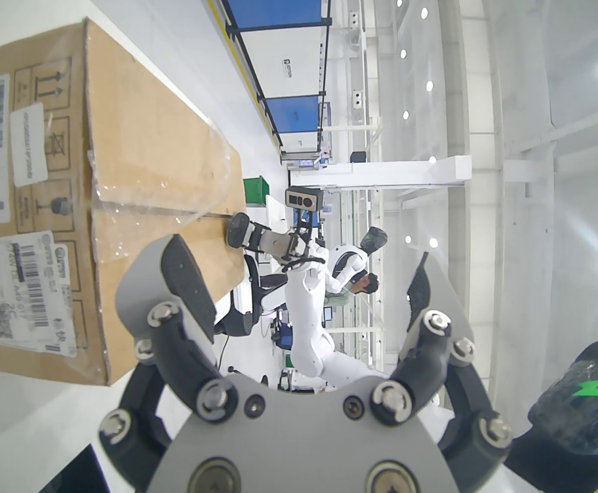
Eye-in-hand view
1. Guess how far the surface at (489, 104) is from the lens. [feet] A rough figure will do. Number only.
14
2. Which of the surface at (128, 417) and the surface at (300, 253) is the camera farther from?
surface at (300, 253)
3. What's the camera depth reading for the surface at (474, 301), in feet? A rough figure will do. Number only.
15
